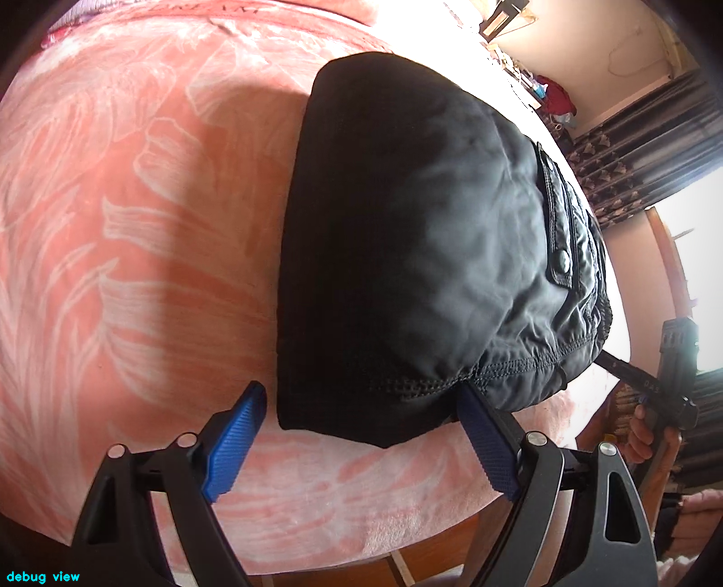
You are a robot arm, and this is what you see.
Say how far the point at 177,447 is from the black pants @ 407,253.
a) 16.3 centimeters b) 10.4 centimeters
b) 10.4 centimeters
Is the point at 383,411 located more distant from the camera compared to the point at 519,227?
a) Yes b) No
b) No
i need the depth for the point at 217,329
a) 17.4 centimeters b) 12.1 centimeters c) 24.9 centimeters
b) 12.1 centimeters
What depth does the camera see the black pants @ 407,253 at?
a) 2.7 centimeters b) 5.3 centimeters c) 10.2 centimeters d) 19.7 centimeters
c) 10.2 centimeters
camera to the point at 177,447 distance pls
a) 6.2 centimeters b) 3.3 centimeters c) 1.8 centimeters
a) 6.2 centimeters
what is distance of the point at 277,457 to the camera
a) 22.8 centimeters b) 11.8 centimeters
b) 11.8 centimeters
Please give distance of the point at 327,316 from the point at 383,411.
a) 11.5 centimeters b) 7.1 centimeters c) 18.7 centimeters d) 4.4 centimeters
d) 4.4 centimeters
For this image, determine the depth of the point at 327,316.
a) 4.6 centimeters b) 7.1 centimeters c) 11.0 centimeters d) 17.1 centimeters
c) 11.0 centimeters
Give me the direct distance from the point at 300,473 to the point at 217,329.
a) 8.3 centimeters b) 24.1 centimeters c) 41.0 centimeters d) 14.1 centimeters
a) 8.3 centimeters
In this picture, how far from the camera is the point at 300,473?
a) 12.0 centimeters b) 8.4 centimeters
a) 12.0 centimeters
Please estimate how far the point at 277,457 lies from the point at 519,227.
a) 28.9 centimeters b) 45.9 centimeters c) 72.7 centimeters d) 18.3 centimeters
d) 18.3 centimeters
